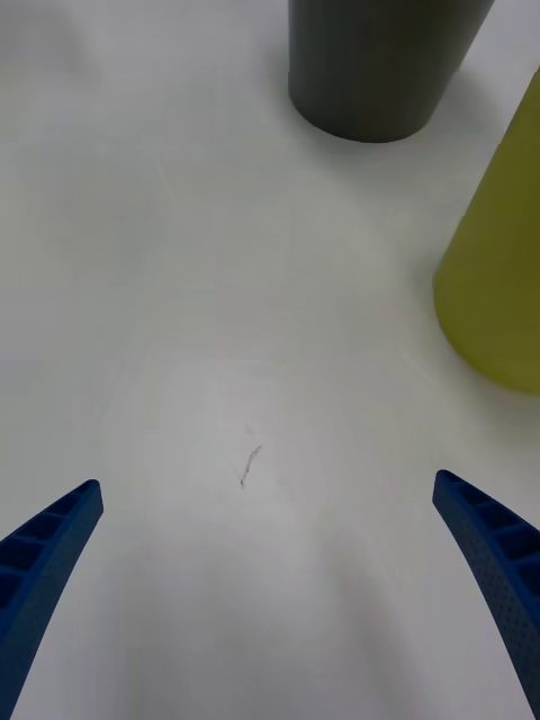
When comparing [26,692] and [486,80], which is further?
[486,80]

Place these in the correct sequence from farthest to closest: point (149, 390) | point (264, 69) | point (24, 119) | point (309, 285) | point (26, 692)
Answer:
1. point (264, 69)
2. point (24, 119)
3. point (309, 285)
4. point (149, 390)
5. point (26, 692)

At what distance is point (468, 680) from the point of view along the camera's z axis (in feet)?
0.829

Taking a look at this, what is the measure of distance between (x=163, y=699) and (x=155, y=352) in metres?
0.205

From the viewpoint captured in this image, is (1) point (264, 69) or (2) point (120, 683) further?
(1) point (264, 69)

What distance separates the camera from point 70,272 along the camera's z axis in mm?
335

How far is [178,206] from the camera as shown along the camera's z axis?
37.4 centimetres

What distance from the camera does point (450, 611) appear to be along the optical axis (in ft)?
0.874

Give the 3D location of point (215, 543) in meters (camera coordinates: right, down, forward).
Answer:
(-0.030, 0.109, 0.267)

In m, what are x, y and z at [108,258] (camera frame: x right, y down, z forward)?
(-0.122, -0.082, 0.344)

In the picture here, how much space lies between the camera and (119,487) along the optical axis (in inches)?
10.77

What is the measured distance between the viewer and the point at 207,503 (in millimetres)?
277

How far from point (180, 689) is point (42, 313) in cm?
25.6

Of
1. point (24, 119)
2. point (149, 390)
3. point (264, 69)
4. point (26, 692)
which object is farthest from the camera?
point (264, 69)

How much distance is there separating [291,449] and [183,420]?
7.5 cm

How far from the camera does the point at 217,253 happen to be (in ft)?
1.175

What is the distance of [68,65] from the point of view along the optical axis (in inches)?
17.14

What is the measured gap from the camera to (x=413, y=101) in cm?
39.3

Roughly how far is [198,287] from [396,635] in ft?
0.879

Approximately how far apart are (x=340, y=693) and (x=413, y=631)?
2.16 inches

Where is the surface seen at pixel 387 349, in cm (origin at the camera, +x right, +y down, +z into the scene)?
(9.3, -1.1, 33.7)

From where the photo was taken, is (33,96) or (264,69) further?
(264,69)

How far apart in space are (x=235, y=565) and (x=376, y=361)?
17.2 cm
